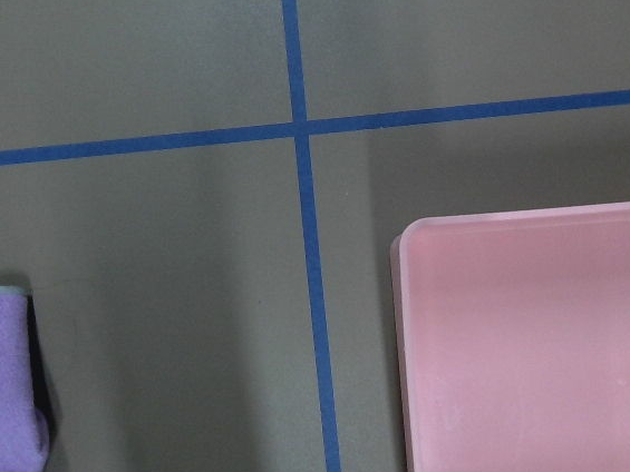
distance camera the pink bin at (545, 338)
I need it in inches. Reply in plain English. Along the camera's viewing axis, the pink bin at (545, 338) is 14.1 inches out.
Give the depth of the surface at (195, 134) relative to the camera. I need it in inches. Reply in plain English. The distance from the camera to the surface at (195, 134) is 14.2 inches.
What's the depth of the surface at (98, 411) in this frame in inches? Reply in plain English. The range from the camera to the surface at (98, 411) is 14.3 inches.
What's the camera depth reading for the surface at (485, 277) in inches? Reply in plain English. Judging by eye, the surface at (485, 277) is 14.1 inches from the camera.
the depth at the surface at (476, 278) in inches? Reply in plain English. From the lens, the surface at (476, 278) is about 14.1 inches away.
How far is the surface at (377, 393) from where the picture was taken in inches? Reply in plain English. In camera coordinates, the surface at (377, 393) has a depth of 14.3 inches.
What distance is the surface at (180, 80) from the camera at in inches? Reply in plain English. The distance from the camera to the surface at (180, 80) is 14.2 inches.
